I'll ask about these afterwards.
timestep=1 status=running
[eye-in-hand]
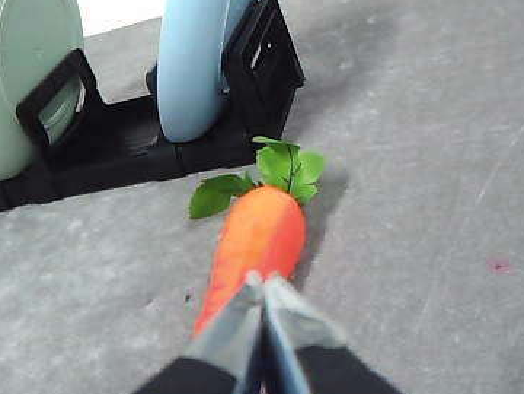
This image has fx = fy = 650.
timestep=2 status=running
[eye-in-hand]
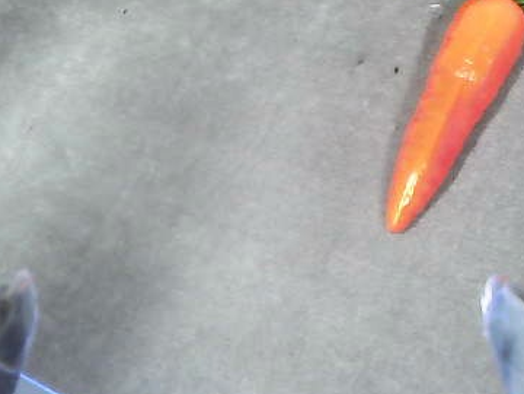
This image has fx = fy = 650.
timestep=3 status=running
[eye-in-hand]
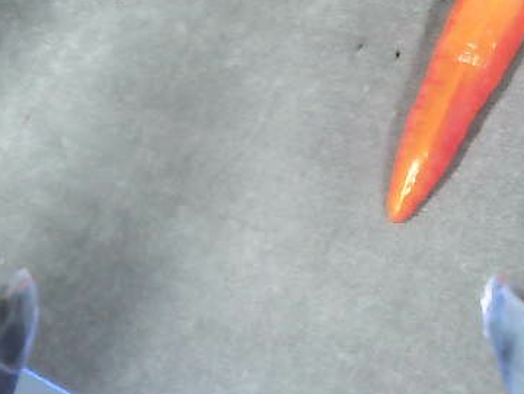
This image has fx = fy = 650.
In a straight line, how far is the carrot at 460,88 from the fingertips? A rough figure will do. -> 239 mm
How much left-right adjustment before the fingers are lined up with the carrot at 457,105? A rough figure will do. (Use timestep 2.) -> Right 103 mm
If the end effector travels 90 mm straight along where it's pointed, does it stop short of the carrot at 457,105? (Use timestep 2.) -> Yes
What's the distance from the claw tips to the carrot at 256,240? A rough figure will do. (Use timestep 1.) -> 184 mm
